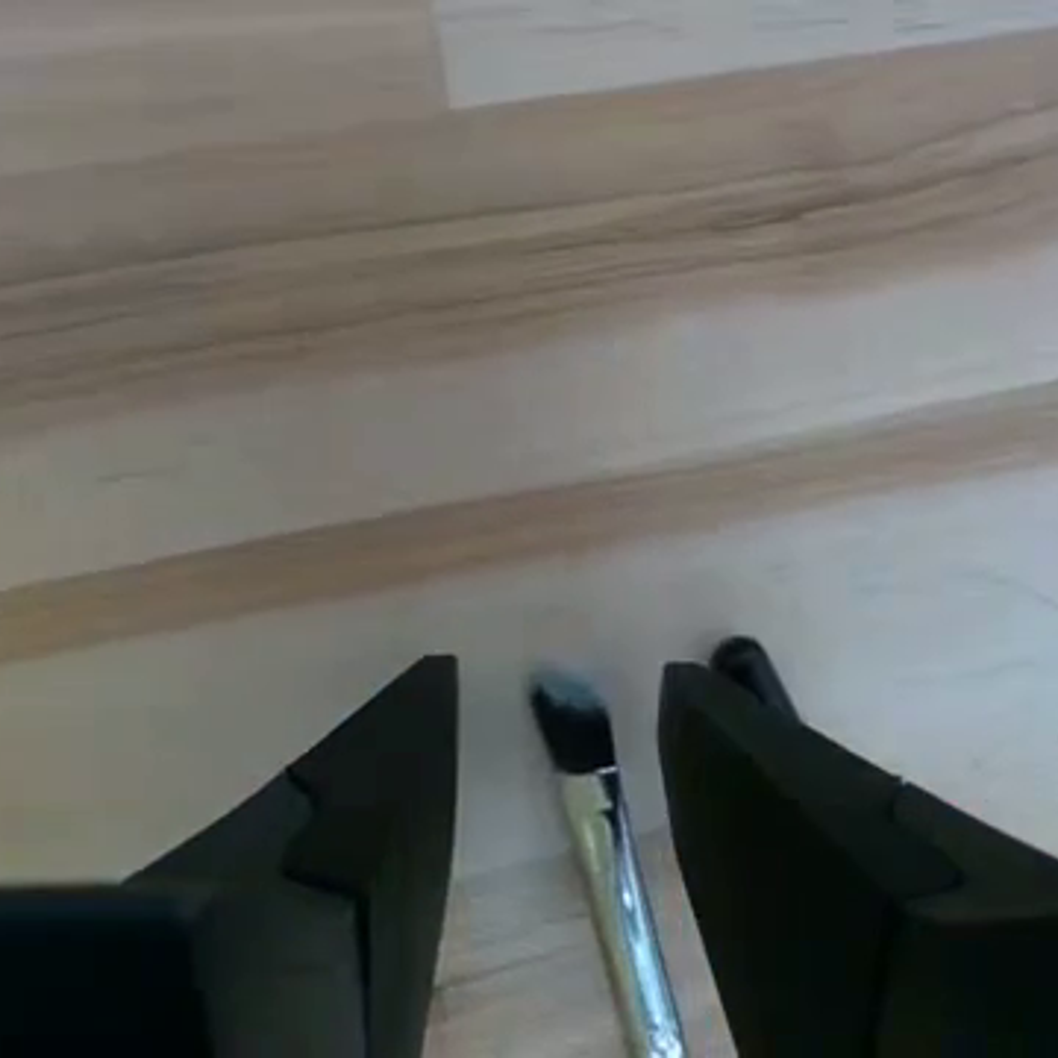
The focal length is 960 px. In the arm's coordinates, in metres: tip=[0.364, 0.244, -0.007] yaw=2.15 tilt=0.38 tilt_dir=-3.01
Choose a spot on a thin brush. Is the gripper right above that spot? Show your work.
Thin brush: at (595, 839)
Where the gripper would land: (553, 690)
Offset right in the image ~ 0.006 m
Offset up in the image ~ -0.018 m
Image right, in the arm's axes = (cos(yaw), sin(yaw)) = (cos(2.15), sin(2.15)) = (-0.547, 0.837)
Image up, in the arm's axes = (-sin(yaw), cos(yaw)) = (-0.837, -0.547)
Move = offset right * image right + offset up * image up = 0.006 * (-0.547, 0.837) + (-0.018) * (-0.837, -0.547) = (0.012, 0.015) m
Goal = tip + move = (0.364, 0.244) + (0.012, 0.015) = (0.376, 0.259) m
Distance to move = sqrt(0.012**2 + 0.015**2) = 0.019 m
Lined up (within 0.02 m)? 0.019 < 0.02, so yes
